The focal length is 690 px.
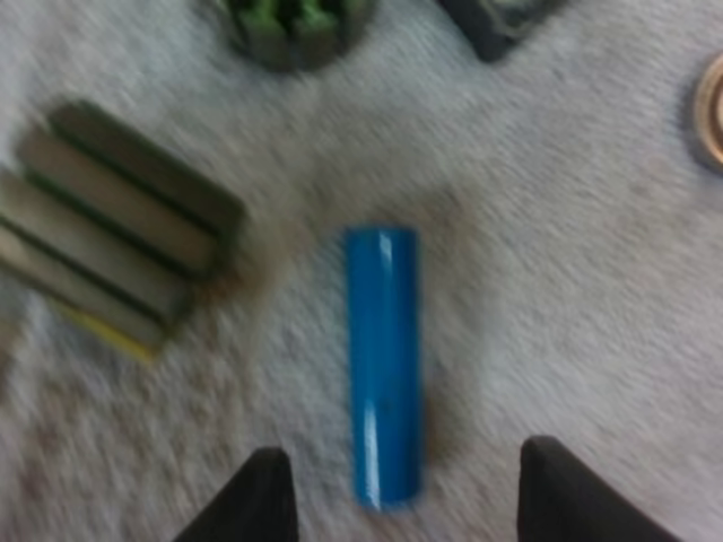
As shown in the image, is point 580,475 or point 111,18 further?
point 111,18

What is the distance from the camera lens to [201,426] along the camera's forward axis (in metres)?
0.162

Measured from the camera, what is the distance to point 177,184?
0.437ft

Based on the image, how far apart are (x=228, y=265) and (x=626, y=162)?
0.318 ft

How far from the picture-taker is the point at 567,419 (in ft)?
0.554

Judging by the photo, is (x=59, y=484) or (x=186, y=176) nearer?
(x=186, y=176)

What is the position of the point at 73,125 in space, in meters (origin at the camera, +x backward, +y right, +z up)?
(-0.128, -0.056, 0.029)

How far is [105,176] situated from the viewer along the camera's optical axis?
0.421 ft

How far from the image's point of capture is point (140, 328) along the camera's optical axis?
0.129m

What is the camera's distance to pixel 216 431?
16.2cm

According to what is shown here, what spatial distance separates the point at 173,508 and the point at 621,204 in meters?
0.128

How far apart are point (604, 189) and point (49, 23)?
131 mm

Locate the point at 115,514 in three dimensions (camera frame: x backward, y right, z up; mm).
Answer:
(-162, -61, -54)

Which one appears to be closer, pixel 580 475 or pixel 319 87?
pixel 580 475

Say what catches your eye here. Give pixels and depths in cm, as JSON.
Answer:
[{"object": "ribbed olive block", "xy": [114, 225], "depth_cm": 12.8}]

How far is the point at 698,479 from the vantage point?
0.173 metres

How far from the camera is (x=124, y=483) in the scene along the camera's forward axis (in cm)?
16.2

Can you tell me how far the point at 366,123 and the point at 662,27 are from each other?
7.3 centimetres
